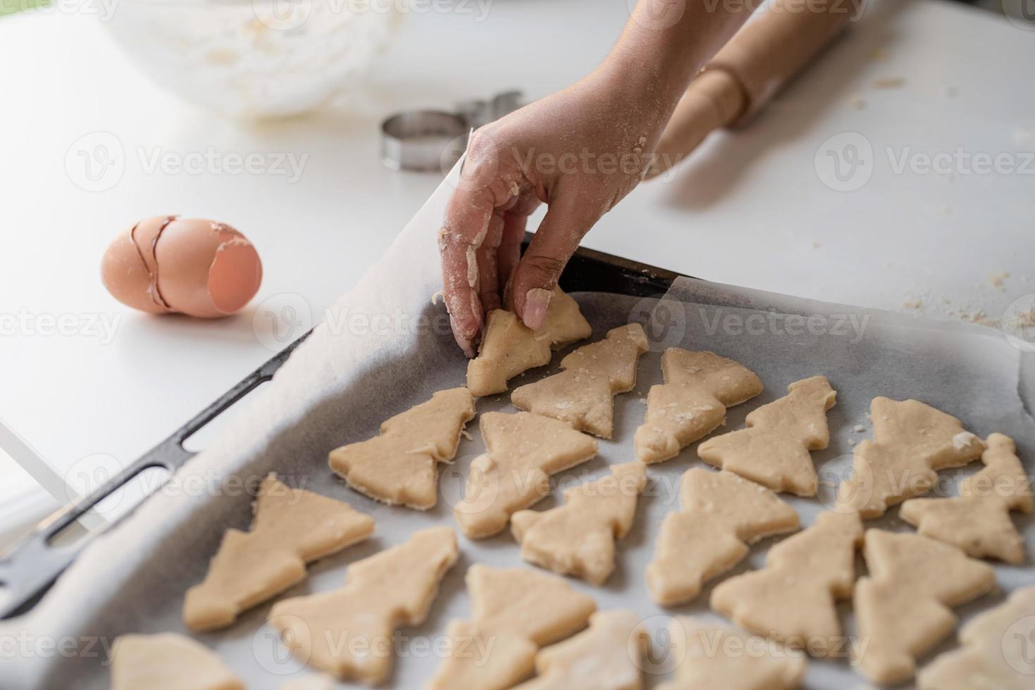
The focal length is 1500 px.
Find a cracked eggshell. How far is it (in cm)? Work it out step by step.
Position in the image: (181, 268)
Endpoints: (101, 262), (260, 272)
Apparent size = √((260 - 101)² + (272 - 262)²) = 159 px
True size ≈ 6.7 cm
Distance from the camera = focal length · true size / apparent size = 1500 · 6.7 / 159 = 63.2 cm
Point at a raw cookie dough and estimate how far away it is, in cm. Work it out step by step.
Position in the image: (270, 553)
Endpoints: (183, 619), (339, 500)
Apparent size = √((339 - 183)² + (619 - 500)²) = 196 px
True size ≈ 6.8 cm
Distance from the camera = focal length · true size / apparent size = 1500 · 6.8 / 196 = 52.0 cm
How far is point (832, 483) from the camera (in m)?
0.563
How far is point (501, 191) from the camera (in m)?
0.605
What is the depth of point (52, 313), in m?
0.667
